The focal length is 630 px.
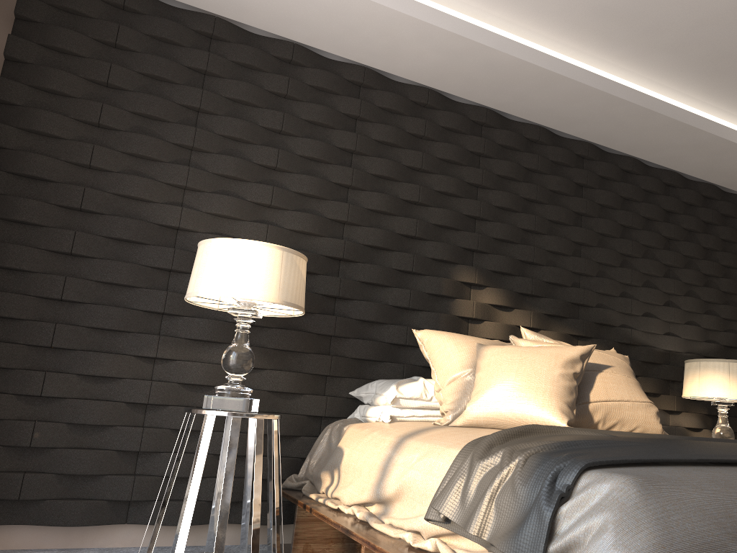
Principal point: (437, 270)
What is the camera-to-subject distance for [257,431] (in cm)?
232

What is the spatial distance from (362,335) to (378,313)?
14 centimetres

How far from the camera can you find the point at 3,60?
2762 mm

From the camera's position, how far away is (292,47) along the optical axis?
3316mm

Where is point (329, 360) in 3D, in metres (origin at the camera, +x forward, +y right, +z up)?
(3.15, -0.54, -0.45)

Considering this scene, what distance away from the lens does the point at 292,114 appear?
3.30m

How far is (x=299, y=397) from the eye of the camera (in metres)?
3.07

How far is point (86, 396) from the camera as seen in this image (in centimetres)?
266

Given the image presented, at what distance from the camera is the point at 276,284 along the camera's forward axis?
7.84 feet

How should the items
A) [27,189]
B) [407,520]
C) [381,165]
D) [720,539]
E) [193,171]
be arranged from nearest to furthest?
[720,539]
[407,520]
[27,189]
[193,171]
[381,165]

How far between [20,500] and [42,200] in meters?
1.22

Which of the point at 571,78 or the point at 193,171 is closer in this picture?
the point at 193,171

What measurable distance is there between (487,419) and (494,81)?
1991 millimetres

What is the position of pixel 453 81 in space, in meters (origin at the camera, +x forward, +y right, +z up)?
(3.60, 0.09, 1.07)

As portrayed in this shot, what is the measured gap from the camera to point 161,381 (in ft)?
9.12

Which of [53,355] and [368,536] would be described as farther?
[53,355]

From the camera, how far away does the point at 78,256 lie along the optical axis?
2734 millimetres

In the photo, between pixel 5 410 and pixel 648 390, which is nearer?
pixel 5 410

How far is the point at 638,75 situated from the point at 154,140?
2663 mm

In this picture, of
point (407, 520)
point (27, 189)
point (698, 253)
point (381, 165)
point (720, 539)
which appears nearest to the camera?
point (720, 539)

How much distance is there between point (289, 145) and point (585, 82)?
5.42 ft

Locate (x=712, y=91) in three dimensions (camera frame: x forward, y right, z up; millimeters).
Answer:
(3829, 1663, 1079)

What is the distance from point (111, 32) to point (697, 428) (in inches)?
162
